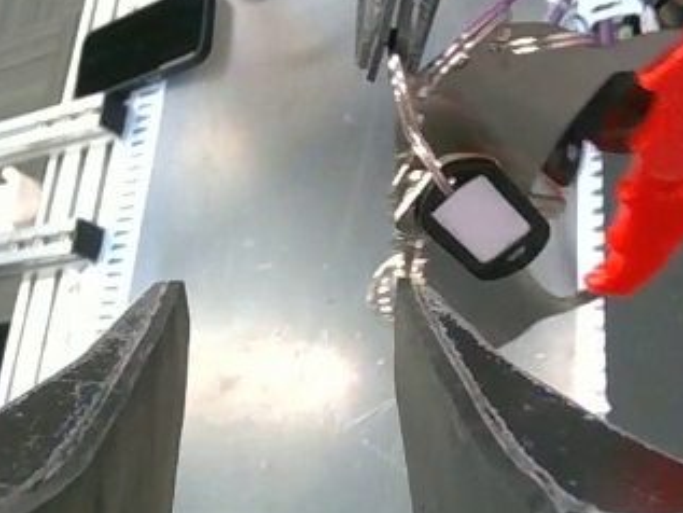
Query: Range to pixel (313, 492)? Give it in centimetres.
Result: It's 55.0 centimetres away.
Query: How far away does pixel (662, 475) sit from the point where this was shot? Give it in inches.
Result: I'd say 3.0 inches.
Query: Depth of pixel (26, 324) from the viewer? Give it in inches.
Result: Estimated at 29.0 inches.
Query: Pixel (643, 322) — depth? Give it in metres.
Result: Close to 0.477 metres.
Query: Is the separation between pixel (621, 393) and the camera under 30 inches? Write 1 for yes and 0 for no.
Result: 1
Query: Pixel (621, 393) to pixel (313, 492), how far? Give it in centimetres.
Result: Approximately 18.7 centimetres.
